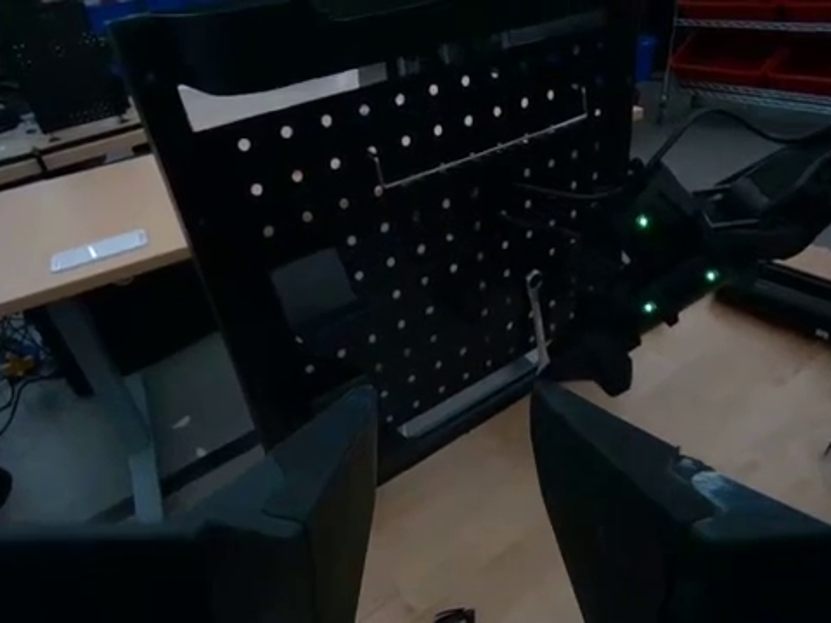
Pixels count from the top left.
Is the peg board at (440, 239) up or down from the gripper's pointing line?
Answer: Move down.
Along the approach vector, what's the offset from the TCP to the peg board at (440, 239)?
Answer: Close to 401 millimeters.
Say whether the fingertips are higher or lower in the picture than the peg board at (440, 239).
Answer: In the picture, the fingertips appear lower than the peg board at (440, 239).
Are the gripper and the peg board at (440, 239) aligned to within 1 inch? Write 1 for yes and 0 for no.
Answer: 0
